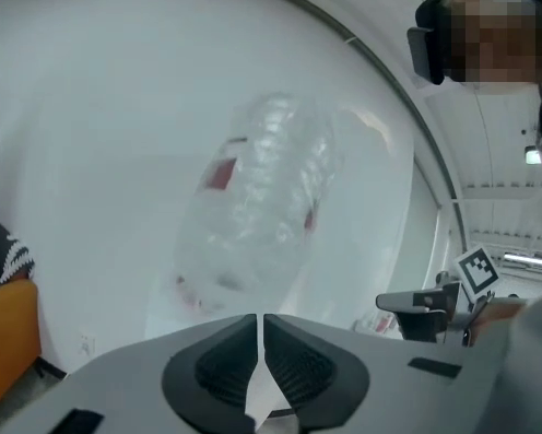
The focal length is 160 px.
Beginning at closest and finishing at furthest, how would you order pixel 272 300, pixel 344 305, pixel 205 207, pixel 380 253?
pixel 205 207 → pixel 272 300 → pixel 344 305 → pixel 380 253

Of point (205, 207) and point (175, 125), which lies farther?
point (175, 125)

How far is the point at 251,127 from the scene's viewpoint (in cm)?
28.2

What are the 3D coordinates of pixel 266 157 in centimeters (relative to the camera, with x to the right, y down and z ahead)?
(-0.8, -10.2, 27.9)

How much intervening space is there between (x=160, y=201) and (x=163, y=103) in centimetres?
37.8

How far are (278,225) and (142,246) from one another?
475 mm

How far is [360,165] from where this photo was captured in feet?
2.93

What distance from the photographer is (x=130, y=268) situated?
0.43 metres

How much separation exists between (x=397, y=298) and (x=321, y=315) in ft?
2.16

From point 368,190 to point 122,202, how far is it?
118.0cm

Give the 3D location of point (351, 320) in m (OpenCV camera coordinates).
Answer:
(0.504, 0.628, 0.849)

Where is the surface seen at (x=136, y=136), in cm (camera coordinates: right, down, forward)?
(-46.3, -29.5, 45.1)

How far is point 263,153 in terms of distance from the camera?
0.28m

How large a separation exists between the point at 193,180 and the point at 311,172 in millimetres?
412

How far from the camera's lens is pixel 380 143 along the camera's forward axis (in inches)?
40.07

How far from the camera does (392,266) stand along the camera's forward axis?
41.71 inches

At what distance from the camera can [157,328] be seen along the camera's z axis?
445 millimetres

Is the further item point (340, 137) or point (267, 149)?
point (340, 137)

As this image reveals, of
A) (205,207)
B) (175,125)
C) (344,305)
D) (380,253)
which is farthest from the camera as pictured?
(380,253)

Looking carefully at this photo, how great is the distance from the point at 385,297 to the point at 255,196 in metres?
0.27

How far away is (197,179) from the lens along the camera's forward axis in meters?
0.54

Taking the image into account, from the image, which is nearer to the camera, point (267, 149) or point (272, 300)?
point (267, 149)

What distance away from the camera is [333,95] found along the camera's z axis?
83.8 centimetres
